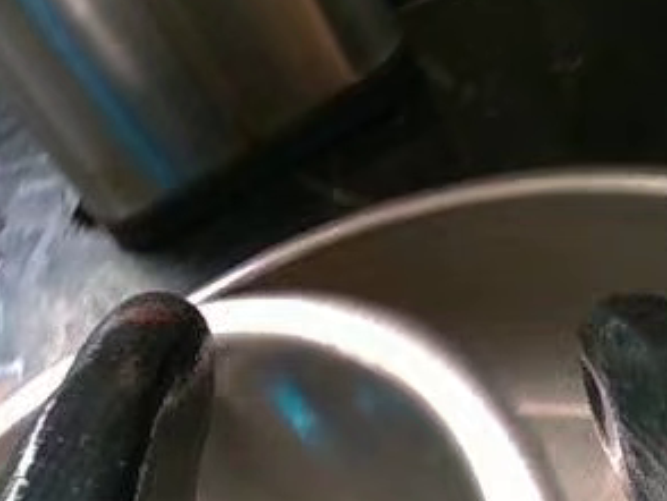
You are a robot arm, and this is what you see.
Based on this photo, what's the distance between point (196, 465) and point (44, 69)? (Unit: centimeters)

17.1

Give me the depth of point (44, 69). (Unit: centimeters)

23.4

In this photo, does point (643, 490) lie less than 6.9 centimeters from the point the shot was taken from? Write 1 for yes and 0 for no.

0

